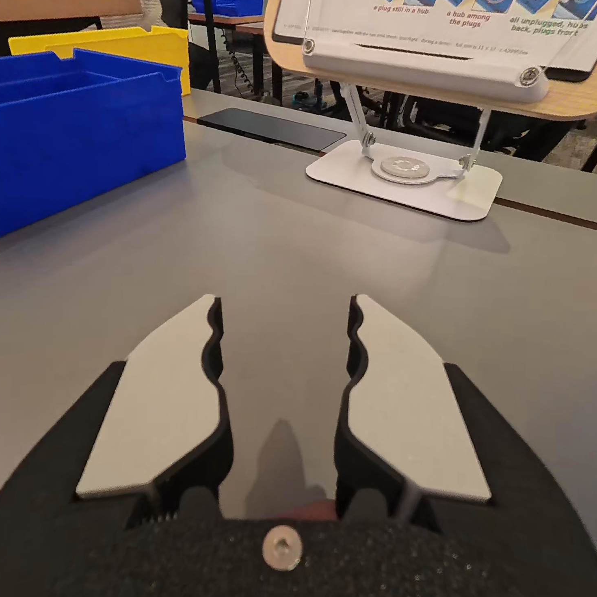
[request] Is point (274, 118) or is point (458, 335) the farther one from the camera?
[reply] point (274, 118)
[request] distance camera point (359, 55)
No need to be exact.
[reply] 0.31 m
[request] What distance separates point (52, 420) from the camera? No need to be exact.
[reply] 0.18 m
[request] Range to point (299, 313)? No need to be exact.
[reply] 0.25 m
